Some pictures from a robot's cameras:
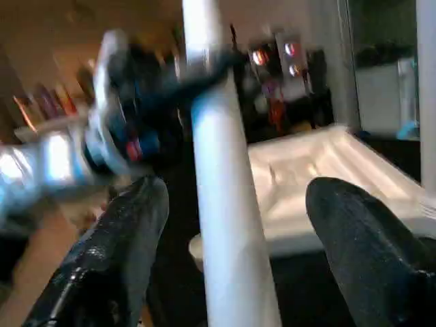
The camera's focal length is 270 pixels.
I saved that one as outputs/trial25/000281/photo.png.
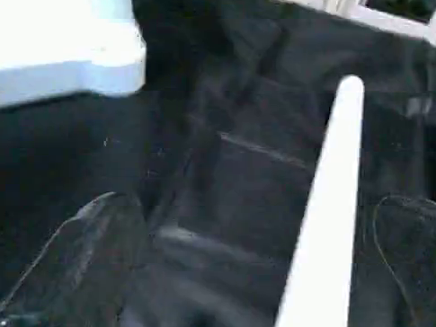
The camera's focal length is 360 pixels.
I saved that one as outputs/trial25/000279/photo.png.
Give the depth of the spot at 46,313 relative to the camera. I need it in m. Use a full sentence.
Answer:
From where the picture was taken, the spot at 46,313 is about 0.056 meters away.
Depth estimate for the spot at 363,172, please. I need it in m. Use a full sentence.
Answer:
In this image, the depth of the spot at 363,172 is roughly 0.295 meters.
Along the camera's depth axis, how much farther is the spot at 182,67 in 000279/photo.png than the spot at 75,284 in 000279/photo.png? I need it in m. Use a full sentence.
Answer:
The range offset of the spot at 182,67 in 000279/photo.png beyond the spot at 75,284 in 000279/photo.png is 0.303 meters.
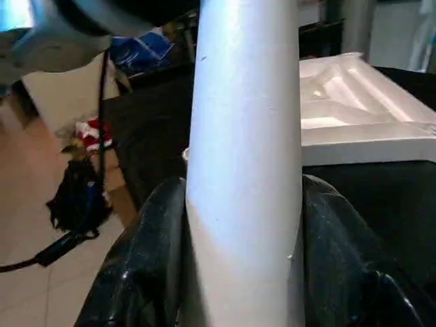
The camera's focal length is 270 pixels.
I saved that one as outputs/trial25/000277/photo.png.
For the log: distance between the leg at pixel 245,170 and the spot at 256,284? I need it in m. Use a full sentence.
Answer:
A straight line from the leg at pixel 245,170 to the spot at 256,284 would be 0.036 meters long.
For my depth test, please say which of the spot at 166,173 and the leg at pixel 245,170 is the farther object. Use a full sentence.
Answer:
As for the spot at 166,173 and the leg at pixel 245,170, the farther away is the spot at 166,173.
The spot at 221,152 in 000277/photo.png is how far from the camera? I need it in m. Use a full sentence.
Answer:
The camera's distance to the spot at 221,152 in 000277/photo.png comes out to 0.091 meters.
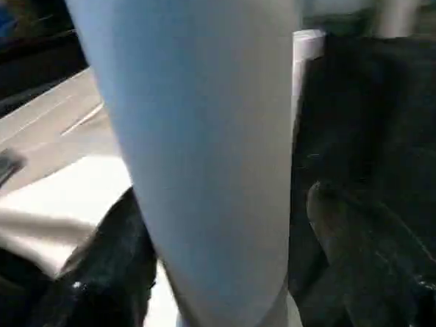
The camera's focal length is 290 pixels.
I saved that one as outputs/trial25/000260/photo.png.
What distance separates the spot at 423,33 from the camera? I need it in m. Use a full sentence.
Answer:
The estimated depth of the spot at 423,33 from the camera is 1.116 meters.
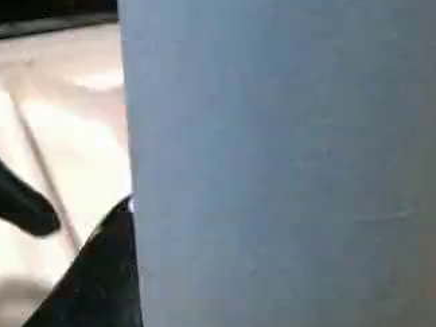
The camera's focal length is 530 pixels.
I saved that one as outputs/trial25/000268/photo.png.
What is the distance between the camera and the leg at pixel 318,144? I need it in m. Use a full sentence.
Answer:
The picture puts the leg at pixel 318,144 at a depth of 0.049 meters.
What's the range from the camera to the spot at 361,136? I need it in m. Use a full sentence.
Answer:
Along the camera's viewing axis, the spot at 361,136 is 0.048 meters out.
